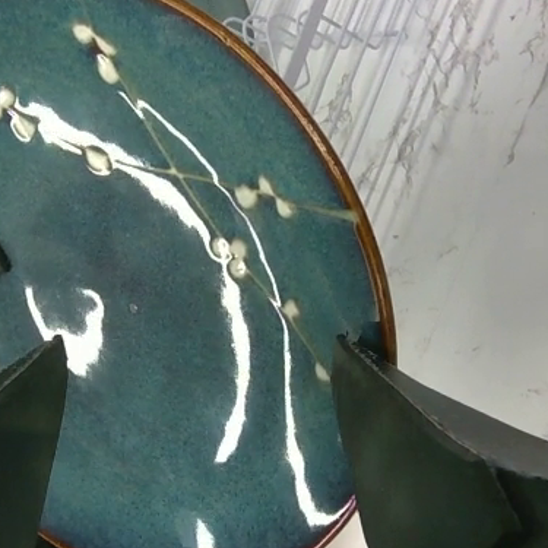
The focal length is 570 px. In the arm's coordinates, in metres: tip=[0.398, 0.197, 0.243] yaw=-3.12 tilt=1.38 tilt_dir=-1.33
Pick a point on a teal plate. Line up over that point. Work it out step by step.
Teal plate: at (67, 117)
Spot straight below the gripper: (279, 371)
Gap right in the image ≈ -0.031 m
Gap up in the image ≈ 0.080 m
Image right, in the arm's axes = (cos(yaw), sin(yaw)) = (cos(-3.12), sin(-3.12)) = (-1.000, -0.022)
Image up, in the arm's axes = (-sin(yaw), cos(yaw)) = (0.022, -1.000)
Move = gap right · image right + gap up · image up = -0.031 · (-1.000, -0.022) + 0.080 · (0.022, -1.000) = (0.033, -0.079) m
New position = tip + move = (0.398, 0.197) + (0.033, -0.079) = (0.431, 0.118) m
Length of the move = √(0.033² + (-0.079)²) = 0.086 m
Already lined up (within 0.02 m)? 0.086 ≥ 0.02, so no
